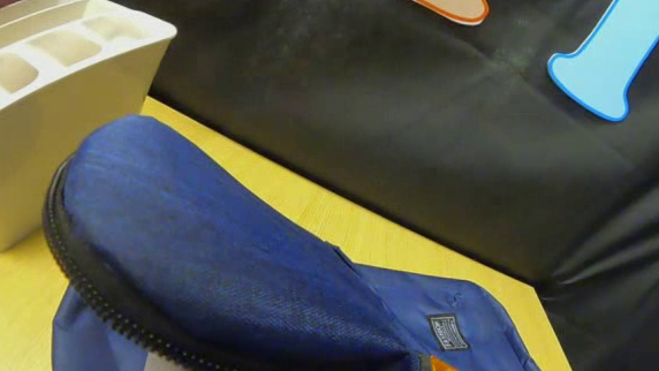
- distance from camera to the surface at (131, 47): 25.7 centimetres.
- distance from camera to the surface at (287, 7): 45.5 centimetres.
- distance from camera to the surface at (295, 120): 53.4 centimetres.
